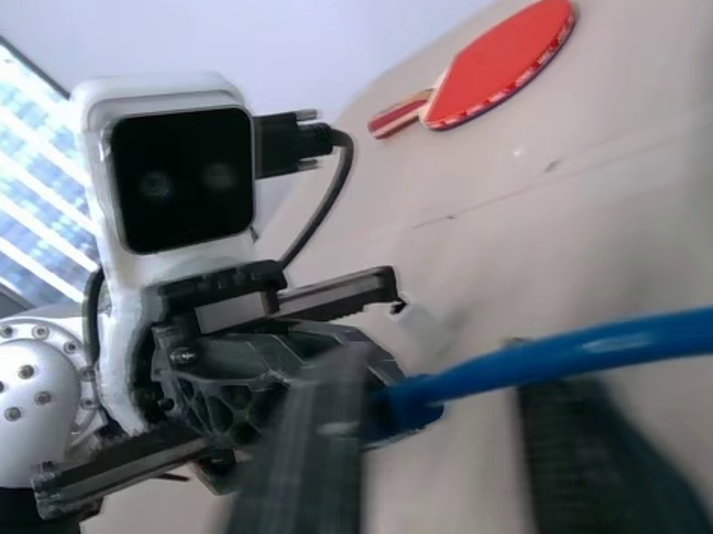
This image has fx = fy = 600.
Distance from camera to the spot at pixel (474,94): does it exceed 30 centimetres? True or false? True.
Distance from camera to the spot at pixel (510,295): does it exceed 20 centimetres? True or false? True.
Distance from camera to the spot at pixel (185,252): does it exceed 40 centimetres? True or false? False.
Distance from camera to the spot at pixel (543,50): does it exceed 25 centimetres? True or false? True.
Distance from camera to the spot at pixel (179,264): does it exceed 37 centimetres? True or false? False.
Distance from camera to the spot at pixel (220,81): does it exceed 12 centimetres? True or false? True.
